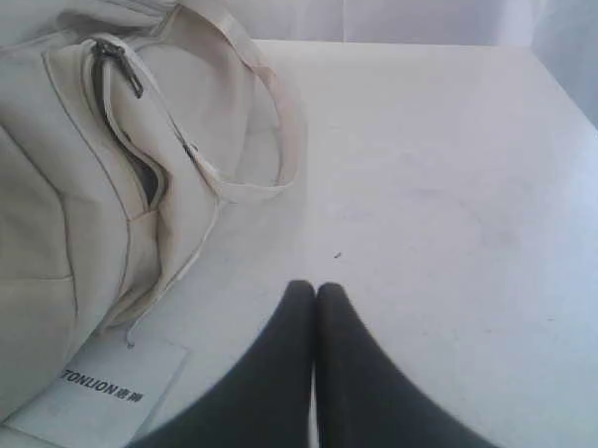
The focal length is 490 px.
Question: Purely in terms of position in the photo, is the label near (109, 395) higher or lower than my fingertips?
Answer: Lower.

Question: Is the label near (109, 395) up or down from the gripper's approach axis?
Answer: Down.

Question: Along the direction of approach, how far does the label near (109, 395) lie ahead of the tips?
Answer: 113mm.

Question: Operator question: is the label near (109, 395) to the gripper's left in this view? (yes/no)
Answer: Yes.

